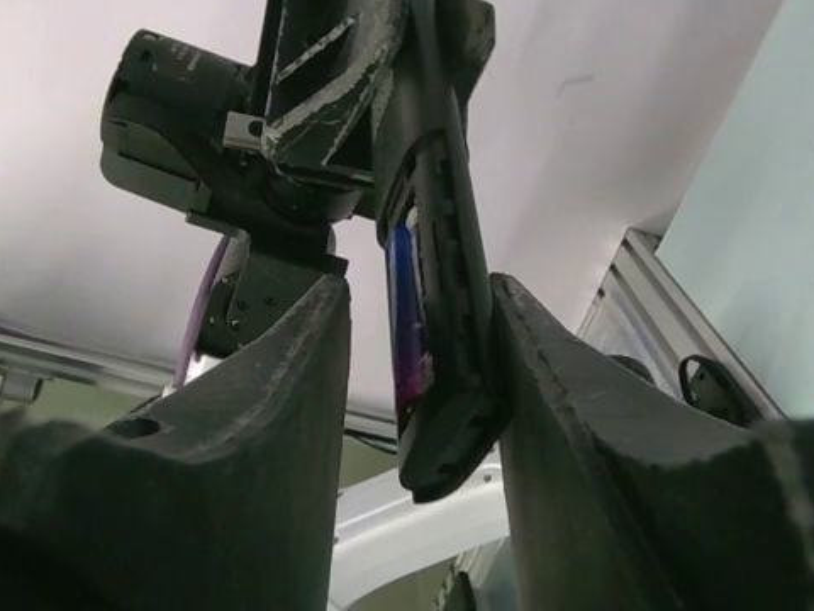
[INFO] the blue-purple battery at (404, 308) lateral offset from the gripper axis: 0.3 cm left
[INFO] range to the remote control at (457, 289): 12.4 cm
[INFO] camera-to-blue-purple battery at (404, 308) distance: 13.8 cm
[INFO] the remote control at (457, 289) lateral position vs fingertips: 0.7 cm right
